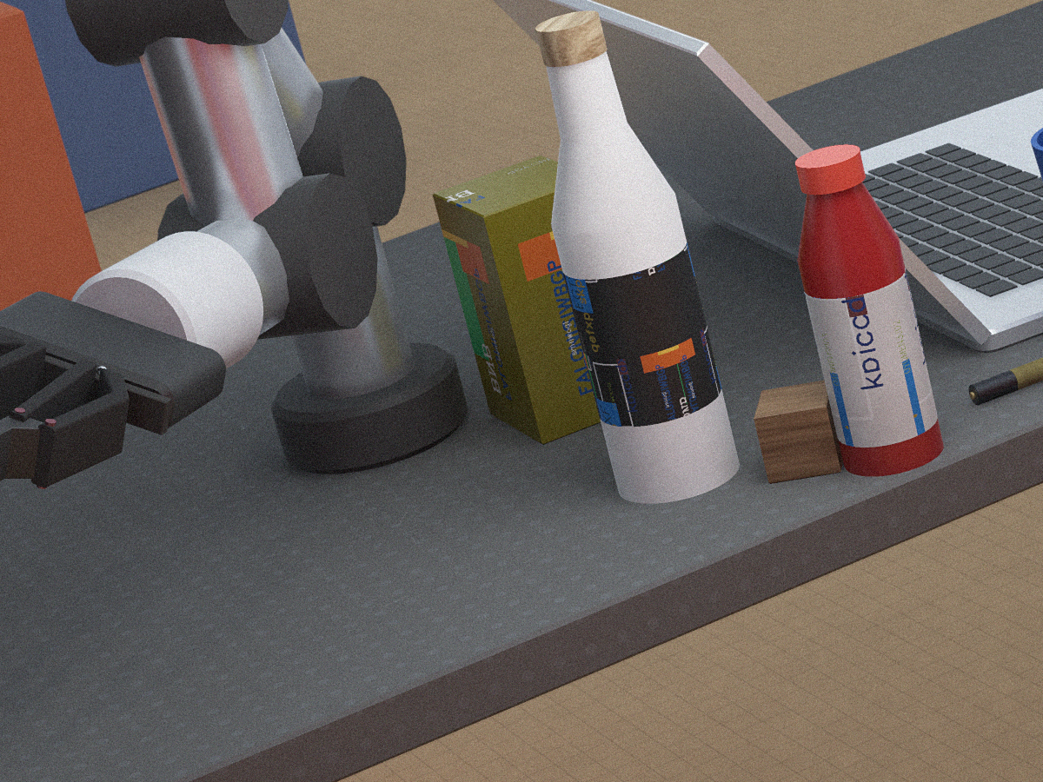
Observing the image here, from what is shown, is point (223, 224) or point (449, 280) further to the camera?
point (449, 280)

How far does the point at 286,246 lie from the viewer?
5.256 feet

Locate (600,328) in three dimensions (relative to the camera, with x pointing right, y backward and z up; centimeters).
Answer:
(3.7, -155.6, 2.9)

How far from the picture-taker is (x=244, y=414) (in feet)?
6.088

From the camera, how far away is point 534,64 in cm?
532.0

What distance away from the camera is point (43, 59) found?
5.046 metres

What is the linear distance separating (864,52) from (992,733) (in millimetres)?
2275

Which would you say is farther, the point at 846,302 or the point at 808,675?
the point at 808,675

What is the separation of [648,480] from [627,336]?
0.073 m

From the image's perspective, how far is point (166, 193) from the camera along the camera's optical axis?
5121mm

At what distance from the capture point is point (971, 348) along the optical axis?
5.491ft

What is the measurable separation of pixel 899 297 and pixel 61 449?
391 mm

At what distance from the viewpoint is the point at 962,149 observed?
195.0 cm

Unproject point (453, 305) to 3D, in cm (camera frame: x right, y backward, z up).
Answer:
(-4.0, -195.1, 5.0)

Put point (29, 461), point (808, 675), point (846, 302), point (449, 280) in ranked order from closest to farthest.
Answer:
point (29, 461) → point (846, 302) → point (449, 280) → point (808, 675)

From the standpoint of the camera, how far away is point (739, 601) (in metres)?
1.512

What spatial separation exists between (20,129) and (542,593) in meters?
1.375
